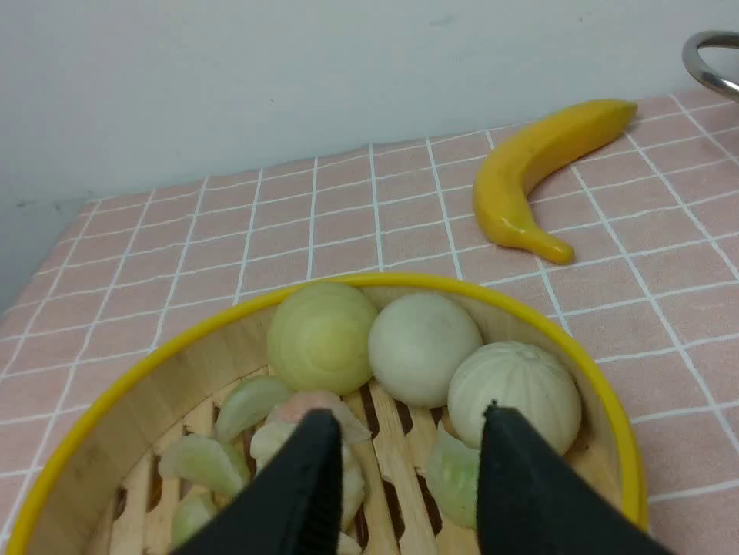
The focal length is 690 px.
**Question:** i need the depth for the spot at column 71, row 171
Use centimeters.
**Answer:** about 60.3cm

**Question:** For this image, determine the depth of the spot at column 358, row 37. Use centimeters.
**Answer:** about 52.9cm

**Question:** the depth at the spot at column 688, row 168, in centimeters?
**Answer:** about 45.2cm

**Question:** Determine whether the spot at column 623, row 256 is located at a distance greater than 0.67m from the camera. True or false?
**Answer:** false

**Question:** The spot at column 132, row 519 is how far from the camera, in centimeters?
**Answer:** about 30.6cm

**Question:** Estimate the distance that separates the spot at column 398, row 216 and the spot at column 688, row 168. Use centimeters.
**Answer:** about 19.4cm

